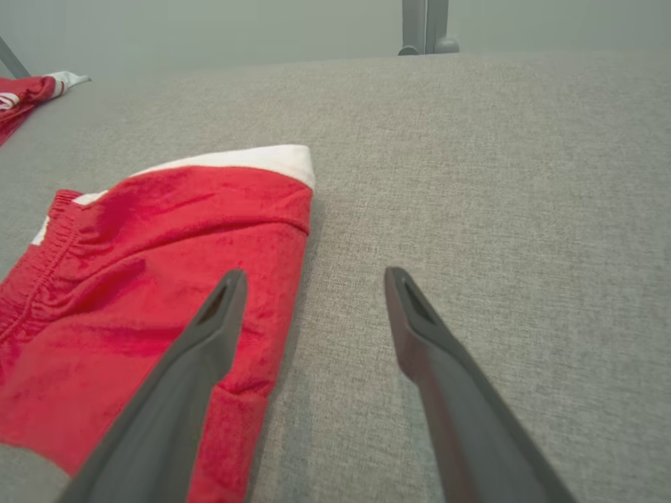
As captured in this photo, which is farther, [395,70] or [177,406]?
[395,70]

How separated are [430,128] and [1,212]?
1.184ft

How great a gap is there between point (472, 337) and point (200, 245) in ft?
0.420

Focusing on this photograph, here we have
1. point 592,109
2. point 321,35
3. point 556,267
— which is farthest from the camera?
point 321,35

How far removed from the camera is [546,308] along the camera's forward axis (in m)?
0.160

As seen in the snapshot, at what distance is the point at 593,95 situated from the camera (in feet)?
0.815

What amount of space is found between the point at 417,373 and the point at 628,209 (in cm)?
17.2

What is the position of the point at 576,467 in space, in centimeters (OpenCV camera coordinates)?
(8.6, 7.7, 12.8)

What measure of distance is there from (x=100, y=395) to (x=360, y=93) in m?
0.273

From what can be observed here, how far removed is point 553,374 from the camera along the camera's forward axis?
145mm

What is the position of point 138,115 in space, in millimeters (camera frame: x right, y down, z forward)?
(-200, -138, 329)

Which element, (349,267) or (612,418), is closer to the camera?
(612,418)

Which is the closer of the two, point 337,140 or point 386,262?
point 386,262

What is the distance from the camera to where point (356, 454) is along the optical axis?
138 millimetres

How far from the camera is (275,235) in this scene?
15.9 cm

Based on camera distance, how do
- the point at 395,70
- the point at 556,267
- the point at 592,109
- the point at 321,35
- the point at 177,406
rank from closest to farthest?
the point at 177,406 → the point at 556,267 → the point at 592,109 → the point at 395,70 → the point at 321,35

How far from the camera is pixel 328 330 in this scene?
166mm

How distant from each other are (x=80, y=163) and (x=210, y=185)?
0.714 ft

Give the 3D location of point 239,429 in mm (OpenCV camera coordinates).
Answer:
(-37, 68, 128)

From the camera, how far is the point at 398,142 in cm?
23.8

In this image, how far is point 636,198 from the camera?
0.619 ft

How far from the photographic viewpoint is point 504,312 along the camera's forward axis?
161 mm

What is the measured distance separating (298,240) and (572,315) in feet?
0.410
